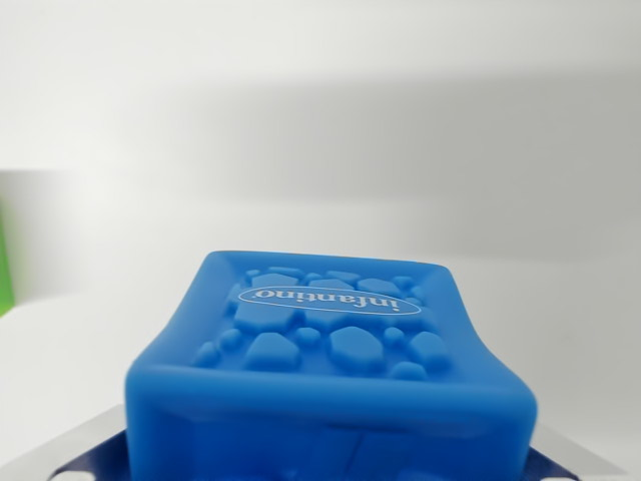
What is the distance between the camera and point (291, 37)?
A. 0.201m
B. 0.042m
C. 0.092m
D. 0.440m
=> A. 0.201m
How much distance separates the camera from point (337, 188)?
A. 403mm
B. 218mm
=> B. 218mm
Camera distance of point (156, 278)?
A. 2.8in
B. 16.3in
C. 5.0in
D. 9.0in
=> D. 9.0in
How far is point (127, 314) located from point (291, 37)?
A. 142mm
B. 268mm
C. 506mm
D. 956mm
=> A. 142mm
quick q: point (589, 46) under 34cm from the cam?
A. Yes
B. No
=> A. Yes
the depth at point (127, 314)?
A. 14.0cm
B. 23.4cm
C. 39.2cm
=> B. 23.4cm
